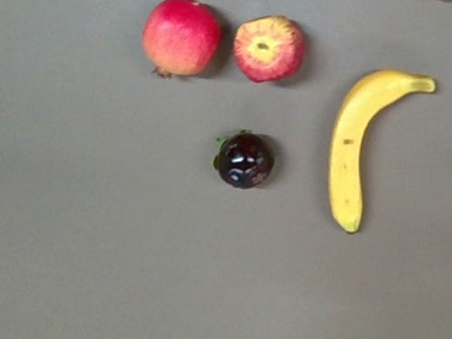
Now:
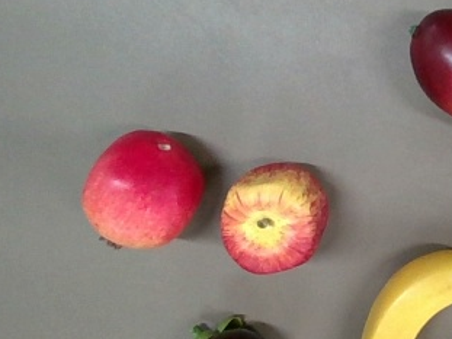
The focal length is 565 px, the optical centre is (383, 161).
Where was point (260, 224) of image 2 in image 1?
[260, 46]
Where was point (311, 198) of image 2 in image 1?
[292, 30]
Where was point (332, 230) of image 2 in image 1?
[307, 65]
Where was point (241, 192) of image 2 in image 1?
[247, 25]
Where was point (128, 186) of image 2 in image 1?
[173, 25]
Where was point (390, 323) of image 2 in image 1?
[348, 116]
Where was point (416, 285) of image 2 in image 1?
[364, 90]
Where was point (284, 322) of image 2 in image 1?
[278, 133]
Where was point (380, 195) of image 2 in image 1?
[338, 38]
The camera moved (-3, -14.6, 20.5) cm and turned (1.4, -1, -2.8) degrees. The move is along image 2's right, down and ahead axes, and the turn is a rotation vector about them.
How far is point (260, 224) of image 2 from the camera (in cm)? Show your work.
In image 1: (260, 46)
Lens distortion: small
Without the rotation = (260, 46) rotated by (-1.4, 1, 2.8) degrees = (276, 55)
Parallax in y = 55 - 224 = -169 px
Pixels from centre = 55 - 161 = -106 px
Depth = (focal length * move down - pixels from centre * move ahead) / parallax = (565 * (-14.6) - (-106) * 20.5) / (-169) = (-8249 - (-2173)) / (-169) = -6076 / (-169) = 36.0 cm
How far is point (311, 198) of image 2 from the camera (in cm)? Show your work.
In image 1: (292, 30)
Lens distortion: small
Without the rotation = (292, 30) rotated by (-1.4, 1, 2.8) degrees = (309, 41)
Parallax in y = 41 - 198 = -157 px
Pixels from centre = 41 - 161 = -120 px
Depth = (focal length * move down - pixels from centre * move ahead) / parallax = (565 * (-14.6) - (-120) * 20.5) / (-157) = (-8249 - (-2460)) / (-157) = -5789 / (-157) = 36.9 cm
